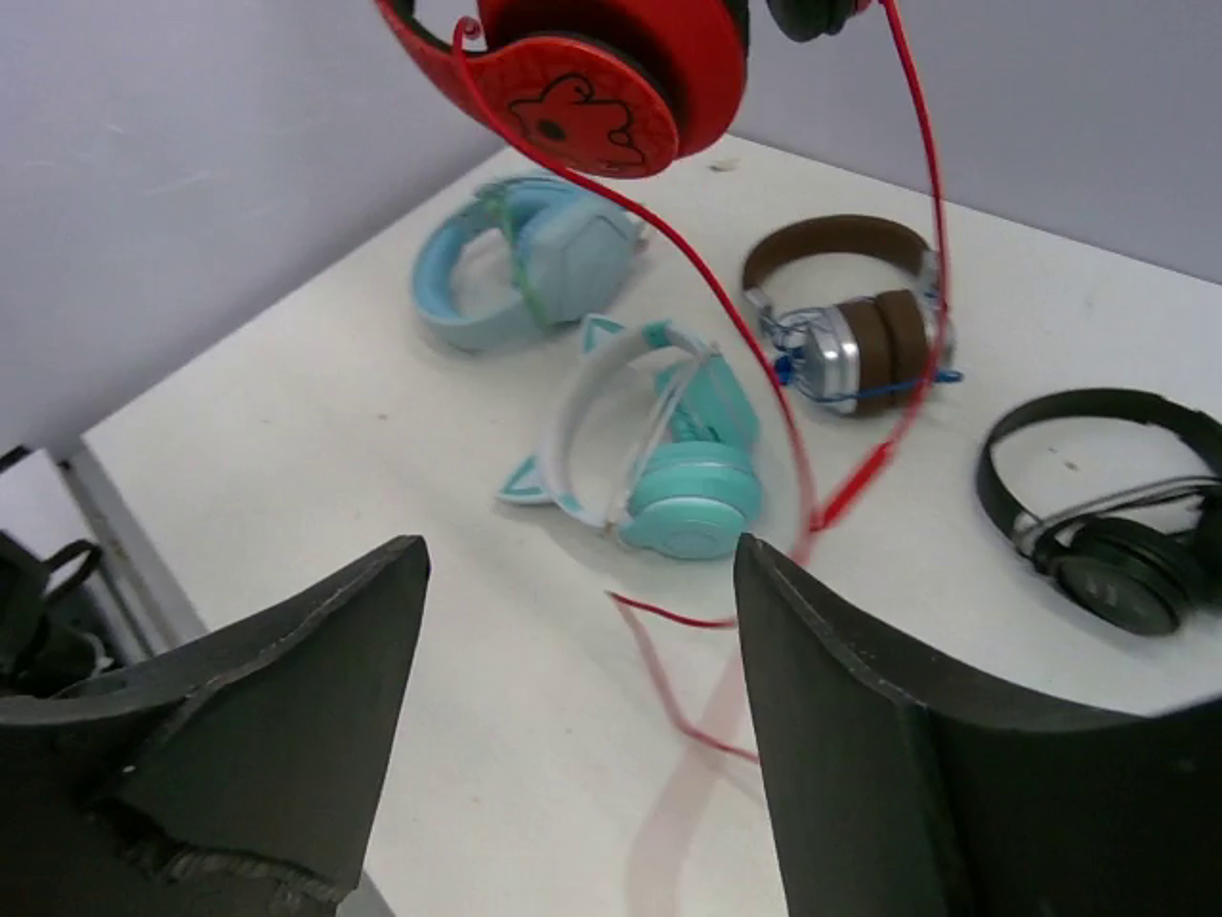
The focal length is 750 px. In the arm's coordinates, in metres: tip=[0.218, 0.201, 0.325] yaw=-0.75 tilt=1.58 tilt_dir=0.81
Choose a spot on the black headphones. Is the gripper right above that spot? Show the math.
Black headphones: at (1138, 577)
Where the gripper would land: (717, 879)
Error right in the image ≈ 0.230 m
Error up in the image ≈ 0.116 m
Image right, in the arm's axes = (cos(yaw), sin(yaw)) = (cos(-0.75), sin(-0.75)) = (0.732, -0.682)
Image up, in the arm's axes = (-sin(yaw), cos(yaw)) = (0.682, 0.732)
Move = error right × image right + error up × image up = 0.230 × (0.732, -0.682) + 0.116 × (0.682, 0.732) = (0.247, -0.072) m
Target = tip + move = (0.218, 0.201) + (0.247, -0.072) = (0.465, 0.129) m
Length of the move = √(0.247² + (-0.072)²) = 0.257 m
Lined up (within 0.02 m)? 0.257 ≥ 0.02, so no
